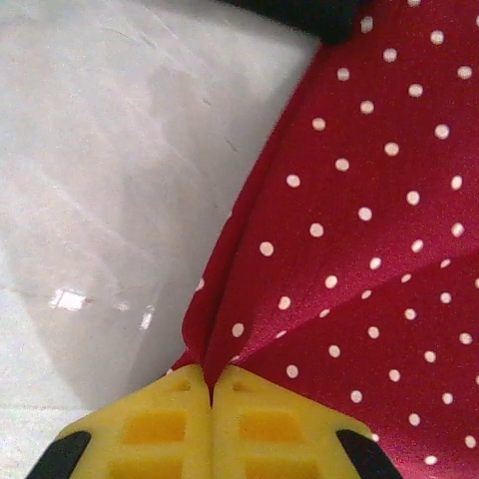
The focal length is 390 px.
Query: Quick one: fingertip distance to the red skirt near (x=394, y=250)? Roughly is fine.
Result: 7 centimeters
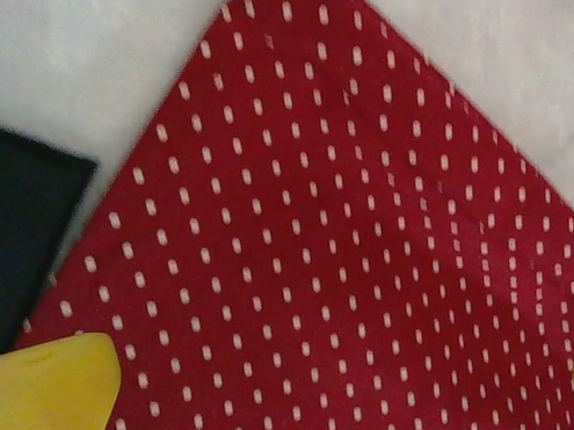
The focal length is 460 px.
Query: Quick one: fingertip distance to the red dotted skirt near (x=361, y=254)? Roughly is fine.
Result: 11 centimeters
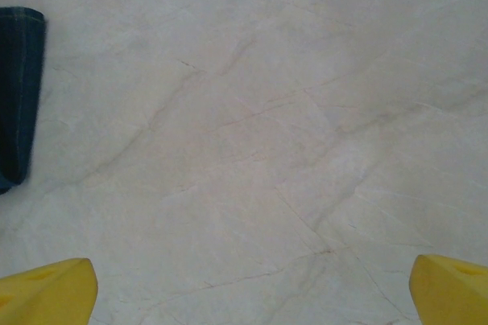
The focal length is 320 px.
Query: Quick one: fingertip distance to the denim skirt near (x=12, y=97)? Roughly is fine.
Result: 39 centimeters
